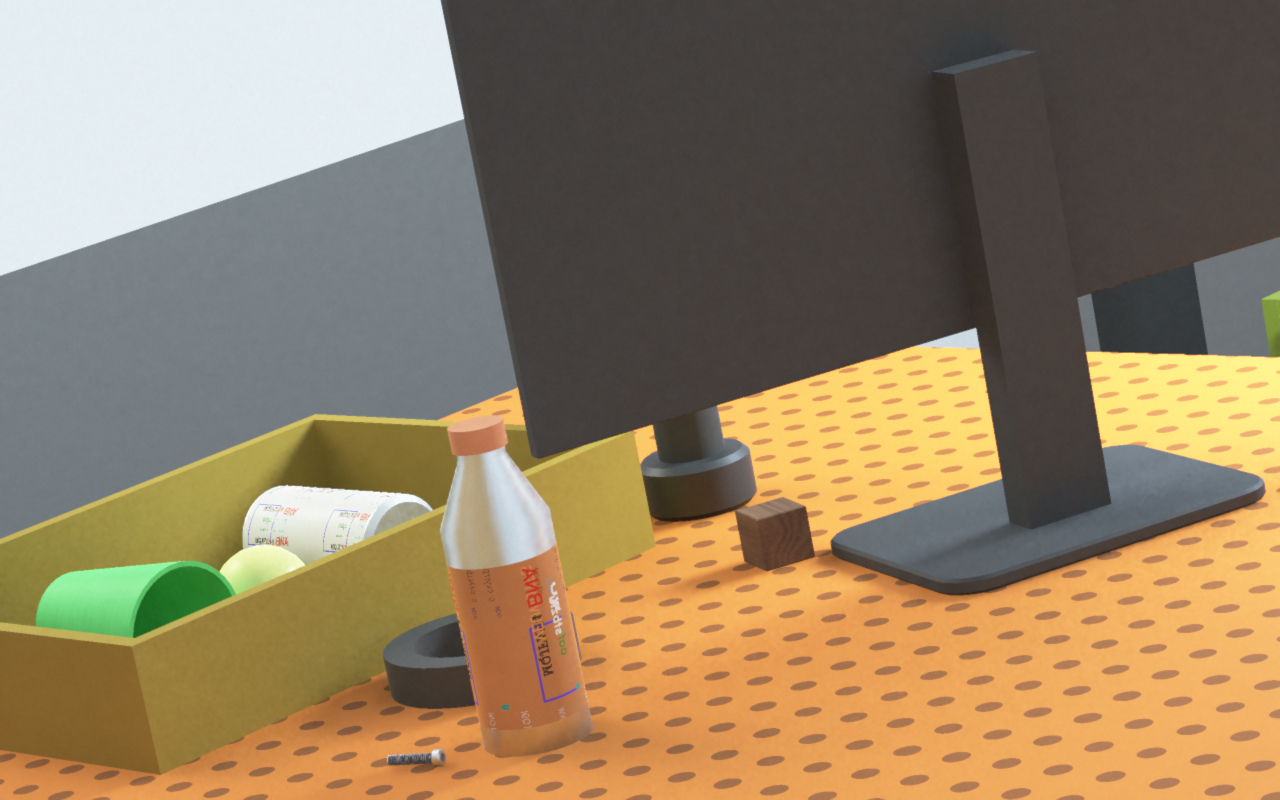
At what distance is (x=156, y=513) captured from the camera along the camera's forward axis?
2.553 m

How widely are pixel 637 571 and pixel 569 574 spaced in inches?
1.63

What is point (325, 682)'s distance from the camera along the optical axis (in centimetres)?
227.8

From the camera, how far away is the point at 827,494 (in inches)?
98.72

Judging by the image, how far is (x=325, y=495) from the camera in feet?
8.069

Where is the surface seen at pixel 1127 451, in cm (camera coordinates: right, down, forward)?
(29.7, 3.1, 243.5)

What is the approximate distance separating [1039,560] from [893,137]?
253 millimetres

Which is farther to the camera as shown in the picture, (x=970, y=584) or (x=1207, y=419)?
(x=1207, y=419)

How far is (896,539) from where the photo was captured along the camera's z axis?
234.1 centimetres

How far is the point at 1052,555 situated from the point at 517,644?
34.0cm

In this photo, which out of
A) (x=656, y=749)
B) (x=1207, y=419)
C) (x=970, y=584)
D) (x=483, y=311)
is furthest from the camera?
(x=483, y=311)

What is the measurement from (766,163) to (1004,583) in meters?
0.271

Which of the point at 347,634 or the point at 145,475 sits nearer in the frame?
the point at 347,634

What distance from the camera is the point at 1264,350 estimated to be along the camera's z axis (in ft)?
17.030

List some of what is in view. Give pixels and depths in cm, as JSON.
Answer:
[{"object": "bottle", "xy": [510, 599], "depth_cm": 208.7}, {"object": "bolt", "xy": [419, 758], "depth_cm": 211.9}]

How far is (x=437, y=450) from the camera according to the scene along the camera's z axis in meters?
2.565

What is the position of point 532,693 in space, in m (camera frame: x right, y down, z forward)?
(-0.056, 0.154, 2.099)

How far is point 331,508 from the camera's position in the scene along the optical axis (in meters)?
2.441
